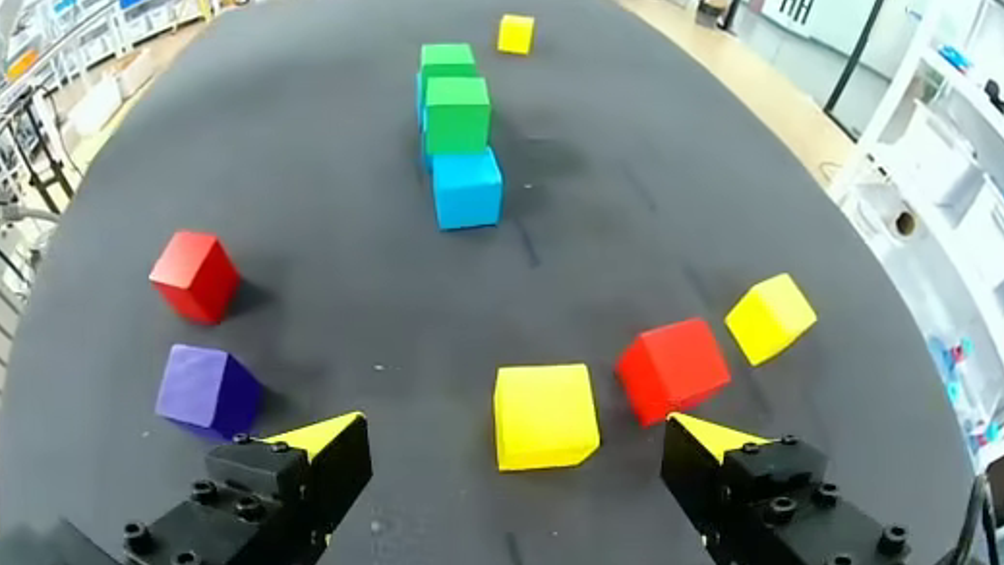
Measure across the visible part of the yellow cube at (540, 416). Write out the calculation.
True size: about 3.2 cm
Edges: (496, 420), (595, 413)
Apparent size = sqrt((595 - 496)^2 + (420 - 413)^2) = 99 px
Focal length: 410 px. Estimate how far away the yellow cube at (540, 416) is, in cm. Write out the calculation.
Depth = focal length * true size / apparent size = 410 * 3.2 / 99 = 13.3 cm
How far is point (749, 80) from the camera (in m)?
2.612
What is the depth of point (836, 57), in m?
2.696
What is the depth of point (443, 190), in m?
0.183
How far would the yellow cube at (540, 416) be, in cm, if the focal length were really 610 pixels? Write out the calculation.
Depth = focal length * true size / apparent size = 610 * 3.2 / 99 = 19.7 cm
